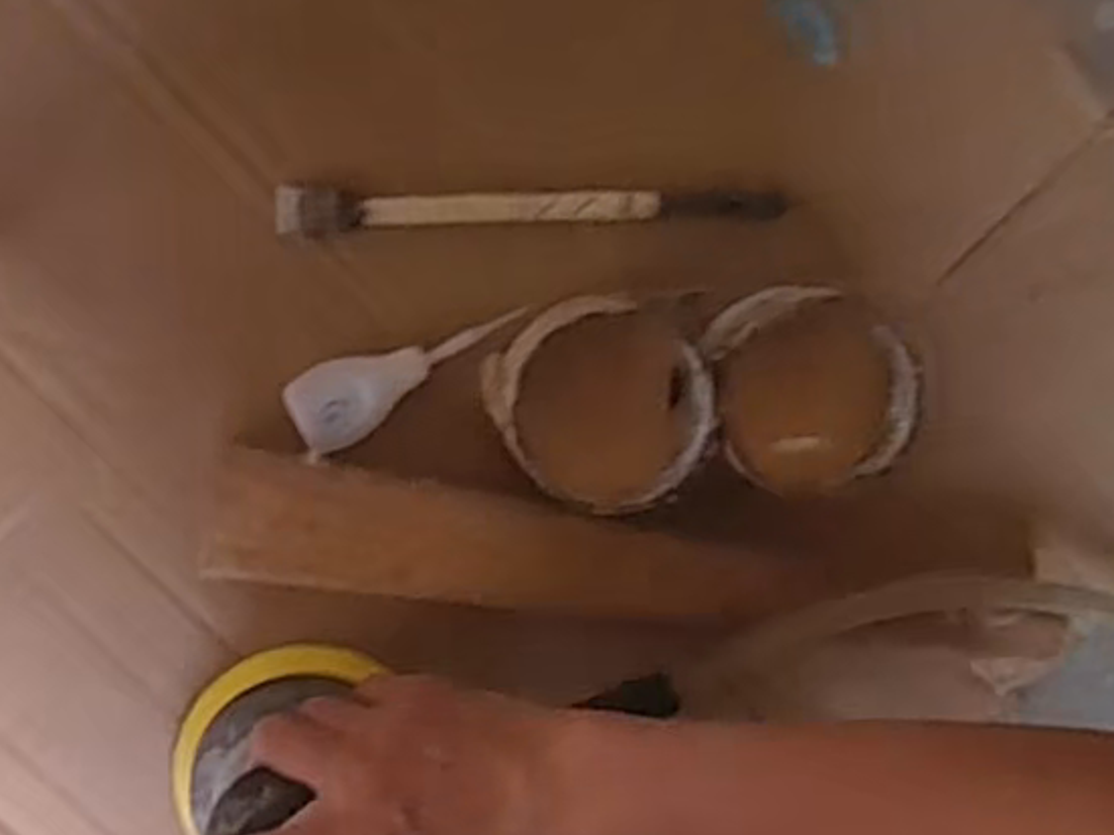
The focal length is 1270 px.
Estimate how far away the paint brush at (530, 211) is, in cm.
52.4
